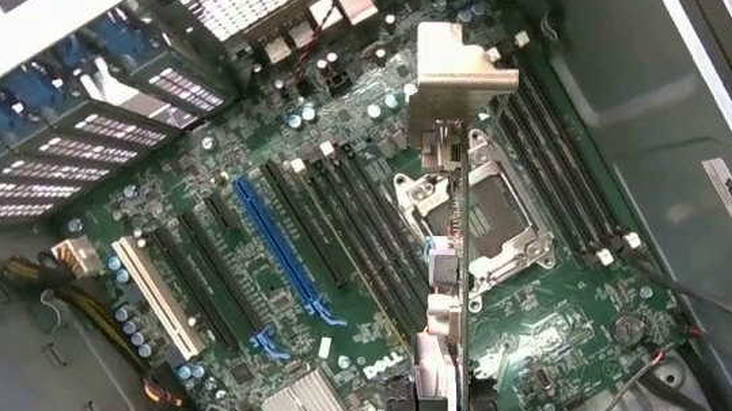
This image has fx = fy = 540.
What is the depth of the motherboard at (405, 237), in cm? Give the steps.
Physical size ~ 30.4 cm
Edges: (182, 380), (582, 125)
Size in pixels = sqrt((582 - 182)**2 + (380 - 125)**2) = 474 px
Distance from the camera = focal length * physical size / size in pixels = 540 * 30.4 / 474 = 34.6 cm
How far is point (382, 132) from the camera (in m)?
0.338
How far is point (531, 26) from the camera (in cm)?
33.3
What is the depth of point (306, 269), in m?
0.343
